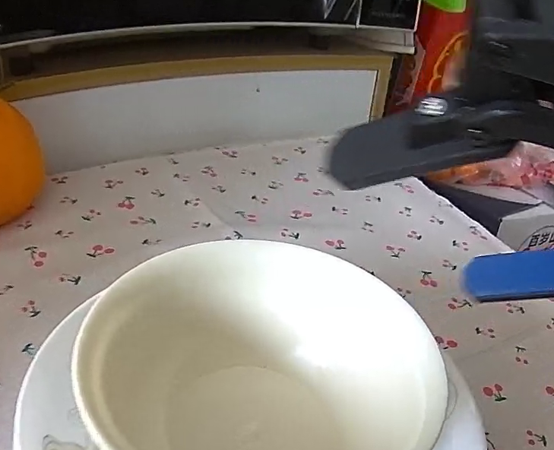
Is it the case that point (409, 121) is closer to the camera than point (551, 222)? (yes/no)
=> yes
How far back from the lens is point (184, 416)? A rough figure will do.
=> 18 cm
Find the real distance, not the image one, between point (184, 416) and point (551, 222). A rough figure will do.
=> 68 cm
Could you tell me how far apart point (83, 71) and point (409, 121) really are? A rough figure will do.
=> 37 cm
